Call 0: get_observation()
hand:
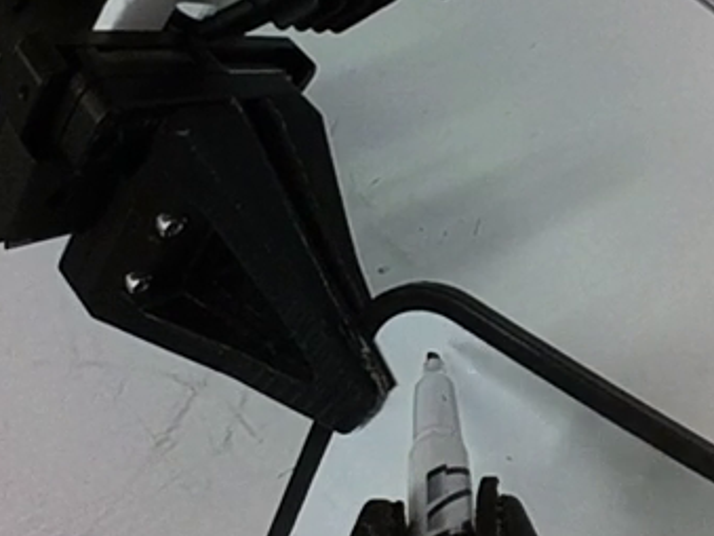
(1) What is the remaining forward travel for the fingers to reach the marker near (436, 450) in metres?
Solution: 0.015 metres
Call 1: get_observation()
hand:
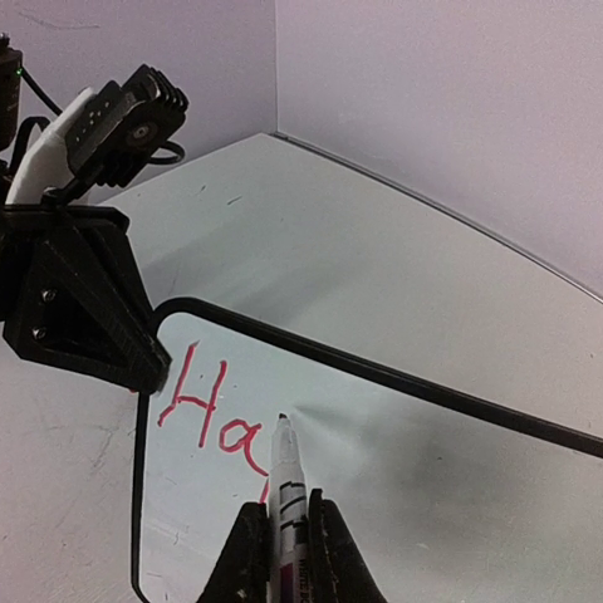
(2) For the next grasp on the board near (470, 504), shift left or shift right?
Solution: Right
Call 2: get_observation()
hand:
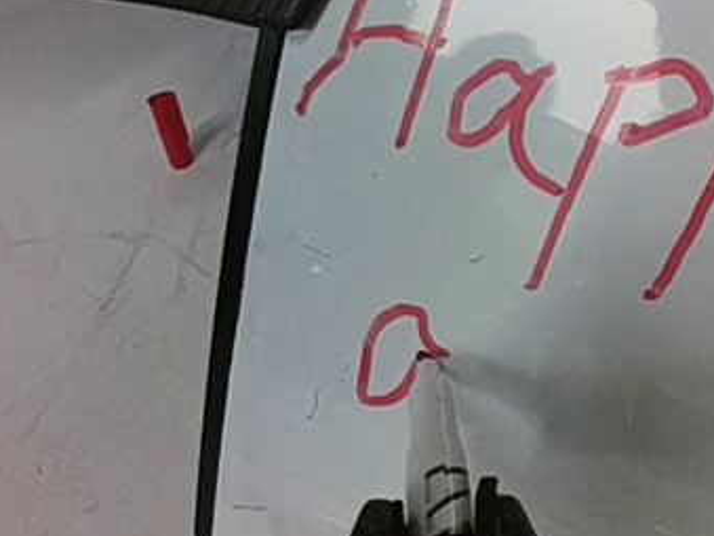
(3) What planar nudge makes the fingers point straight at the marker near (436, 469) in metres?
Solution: 0.002 metres left, 0.004 metres up
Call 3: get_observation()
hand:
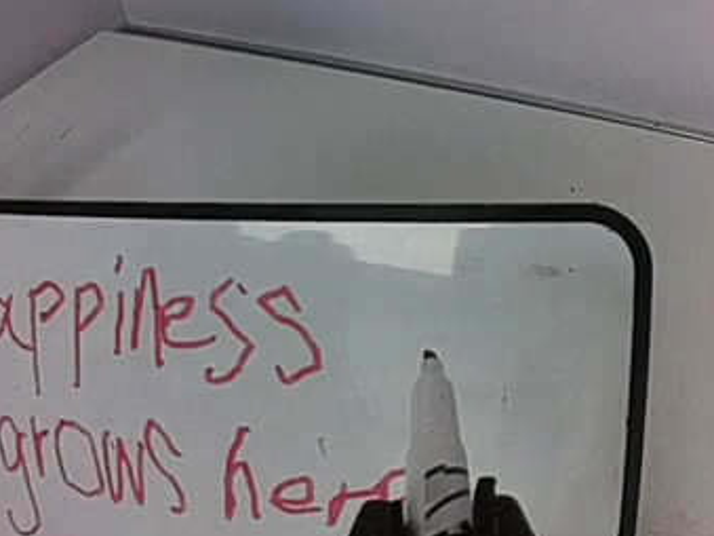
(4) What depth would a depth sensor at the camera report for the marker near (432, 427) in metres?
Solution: 0.115 metres
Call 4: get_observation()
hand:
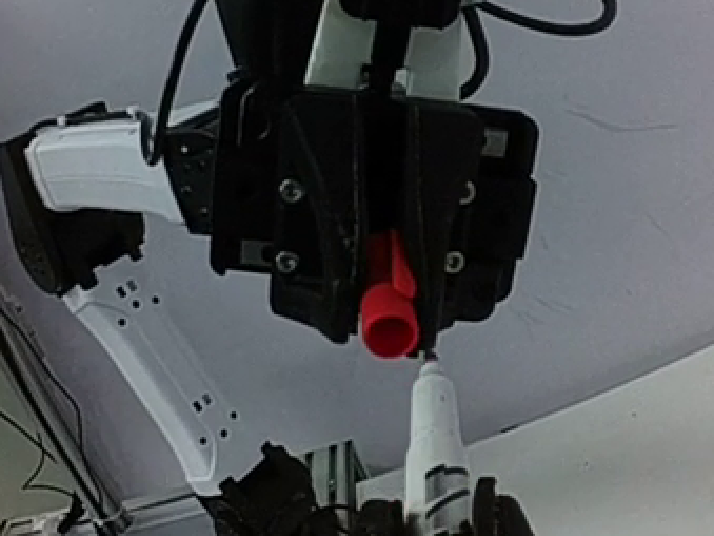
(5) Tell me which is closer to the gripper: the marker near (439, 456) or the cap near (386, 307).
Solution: The marker
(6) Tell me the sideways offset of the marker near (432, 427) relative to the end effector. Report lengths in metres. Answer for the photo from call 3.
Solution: 0.003 metres left
